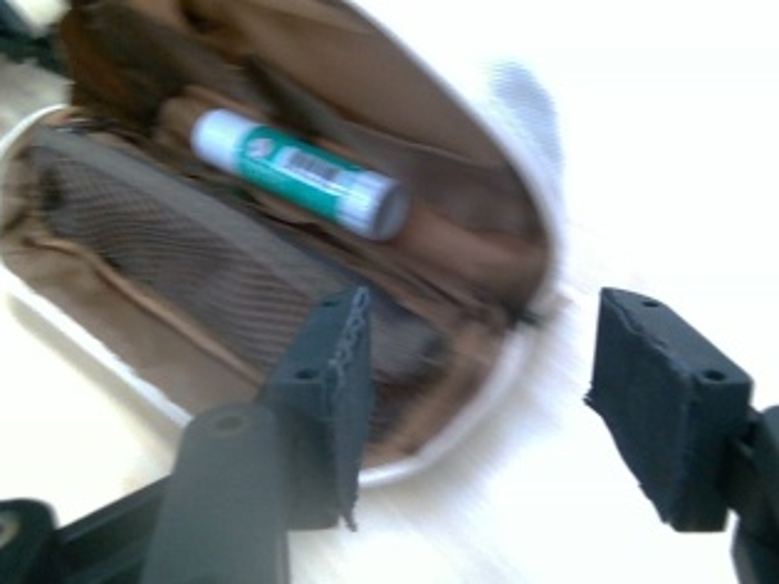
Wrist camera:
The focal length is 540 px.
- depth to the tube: 20.8 centimeters
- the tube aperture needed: 2.2 centimeters
